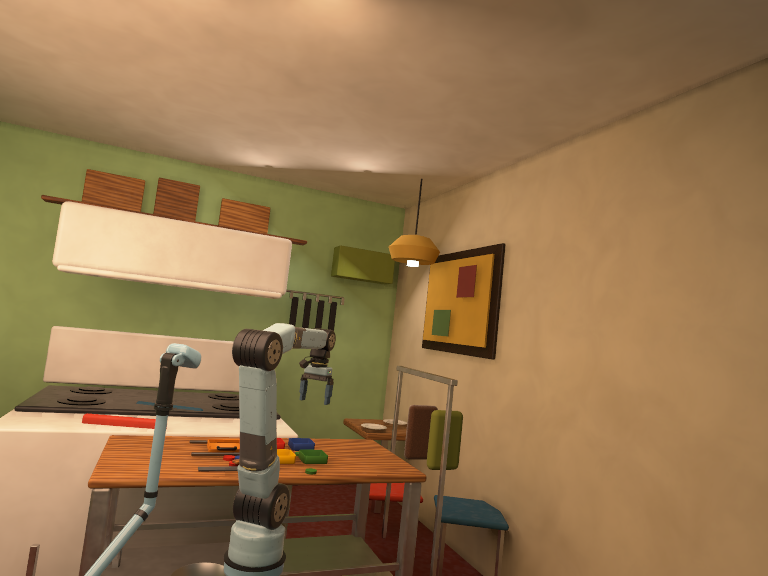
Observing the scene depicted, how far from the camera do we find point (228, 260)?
3701mm

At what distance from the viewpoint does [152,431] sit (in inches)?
105.95

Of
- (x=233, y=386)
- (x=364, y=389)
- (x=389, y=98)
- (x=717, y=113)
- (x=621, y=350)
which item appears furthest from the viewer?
(x=364, y=389)

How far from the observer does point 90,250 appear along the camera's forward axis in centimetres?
335.3

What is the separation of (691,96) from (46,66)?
3.546 m

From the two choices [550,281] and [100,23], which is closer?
[100,23]

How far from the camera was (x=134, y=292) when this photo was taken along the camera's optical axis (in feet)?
14.256

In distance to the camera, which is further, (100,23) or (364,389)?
(364,389)

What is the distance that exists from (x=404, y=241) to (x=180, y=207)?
2.055 metres

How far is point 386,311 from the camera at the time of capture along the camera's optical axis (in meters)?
5.274

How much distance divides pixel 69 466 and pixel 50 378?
50.61 inches

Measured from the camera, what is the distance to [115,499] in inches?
97.07

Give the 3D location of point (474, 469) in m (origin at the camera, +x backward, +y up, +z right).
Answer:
(-3.642, -1.321, 0.659)

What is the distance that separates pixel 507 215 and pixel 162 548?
9.794 ft

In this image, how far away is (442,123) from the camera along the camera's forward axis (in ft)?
10.306

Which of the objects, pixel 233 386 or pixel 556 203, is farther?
pixel 233 386

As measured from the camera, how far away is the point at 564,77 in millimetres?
2457

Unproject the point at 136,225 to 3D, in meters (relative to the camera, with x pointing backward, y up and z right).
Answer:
(-3.468, 0.433, -1.715)

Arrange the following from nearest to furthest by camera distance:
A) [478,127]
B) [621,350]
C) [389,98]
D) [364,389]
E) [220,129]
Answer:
[621,350], [389,98], [478,127], [220,129], [364,389]

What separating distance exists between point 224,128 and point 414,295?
2303mm

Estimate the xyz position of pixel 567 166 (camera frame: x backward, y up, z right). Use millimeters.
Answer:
(-3168, 769, 1162)

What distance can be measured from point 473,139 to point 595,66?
42.44 inches

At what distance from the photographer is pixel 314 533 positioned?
12.375 feet
